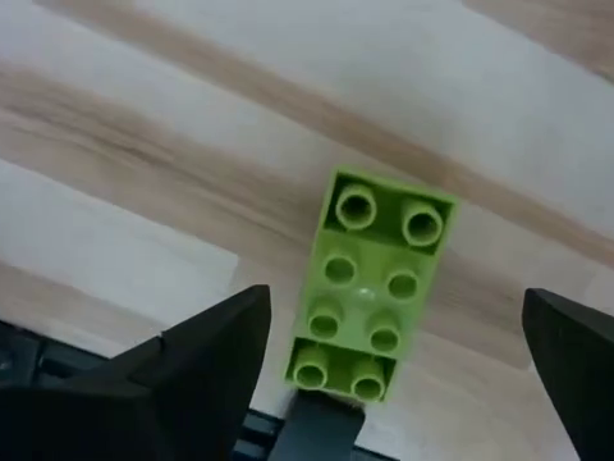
the light green brick breadth (centimeters): 3.1
